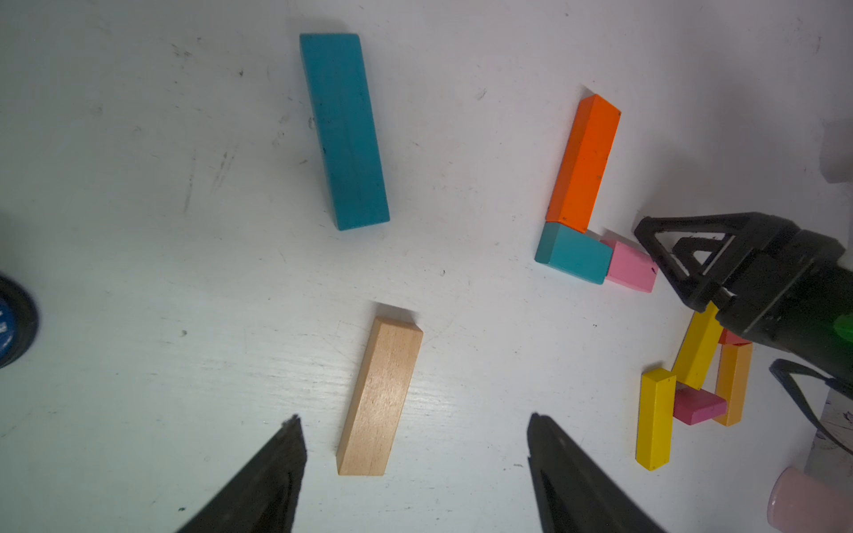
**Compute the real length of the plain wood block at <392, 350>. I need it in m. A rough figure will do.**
Around 0.09m long.

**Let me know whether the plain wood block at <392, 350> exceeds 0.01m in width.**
Yes.

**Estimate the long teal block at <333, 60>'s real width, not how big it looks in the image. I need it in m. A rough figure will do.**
Around 0.03m across.

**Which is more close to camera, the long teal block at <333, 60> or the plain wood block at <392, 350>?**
The long teal block is the nearer one.

